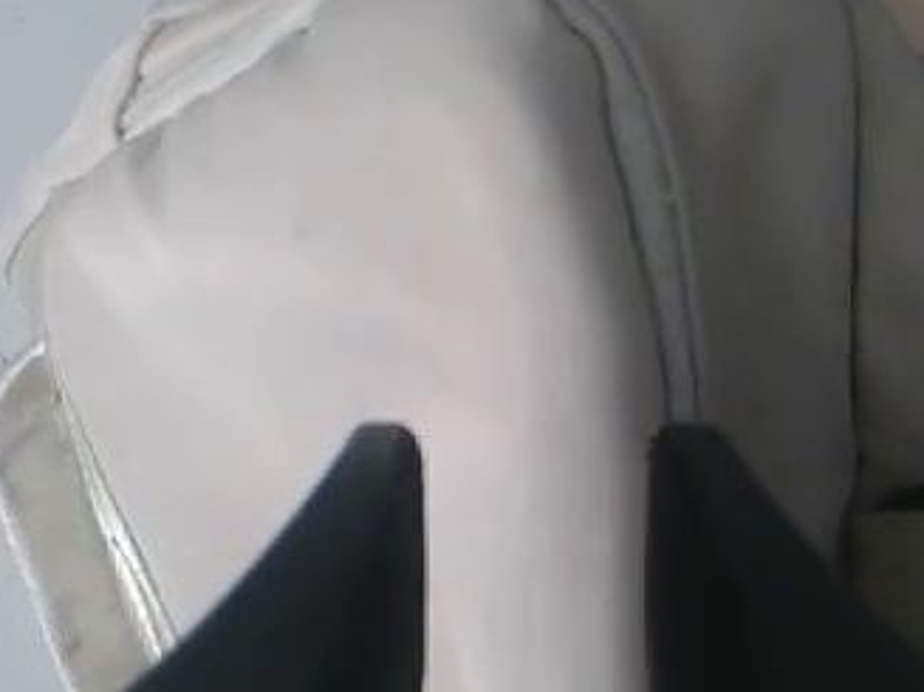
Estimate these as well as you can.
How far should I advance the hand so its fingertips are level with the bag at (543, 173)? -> 4.9 cm
